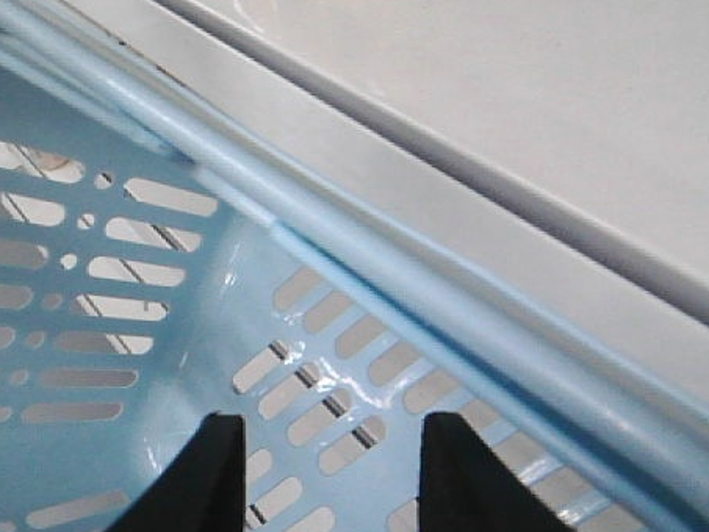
Question: Please tell me the depth of point column 600, row 415 as seen from the camera.
A. 11 cm
B. 6 cm
Answer: A

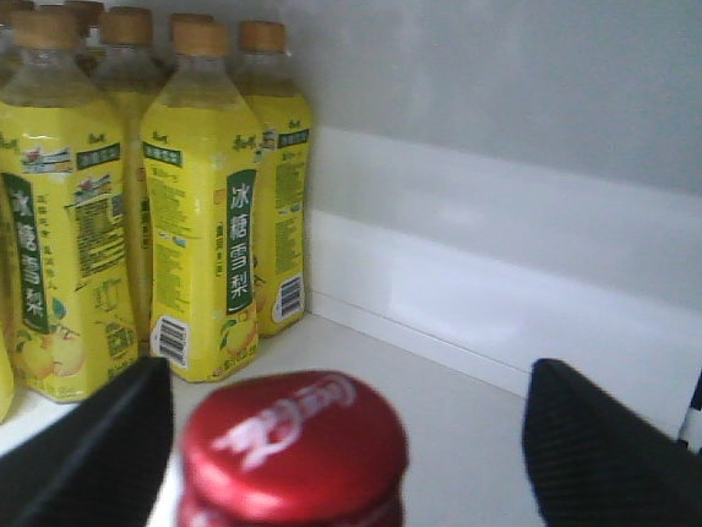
Question: Please tell me the depth of point column 618, row 199 as seen from the camera.
A. 19 cm
B. 33 cm
Answer: B

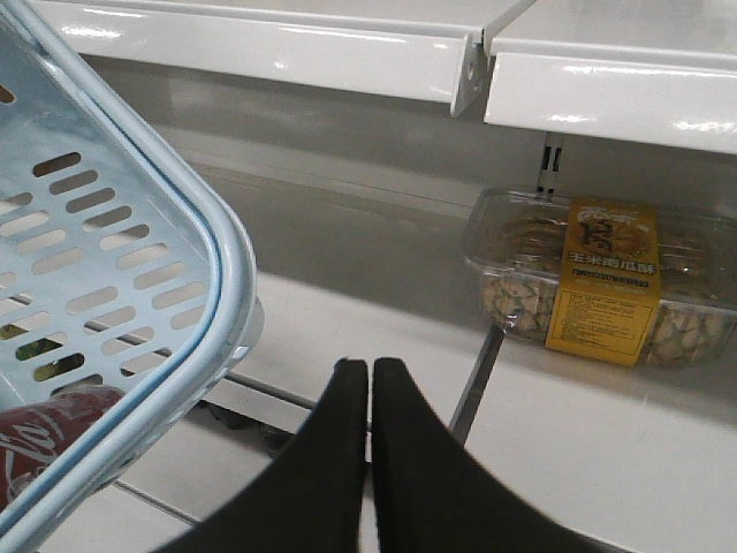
Question: Please tell me the depth of point column 270, row 110 as seen from the camera.
A. 53 cm
B. 107 cm
C. 37 cm
D. 75 cm
Answer: D

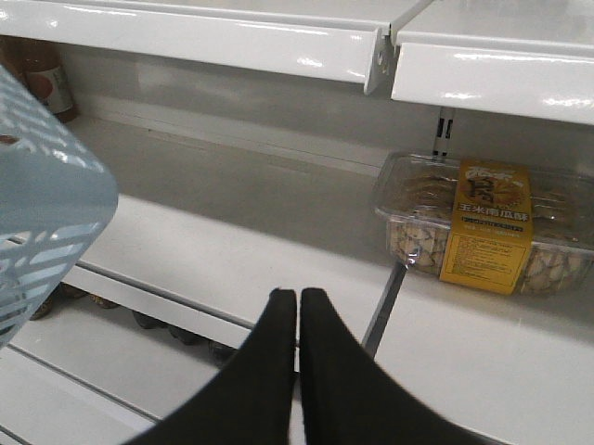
Question: Please tell me the depth of point column 141, row 108 as seen from the camera.
A. 175 cm
B. 86 cm
C. 359 cm
D. 736 cm
Answer: B

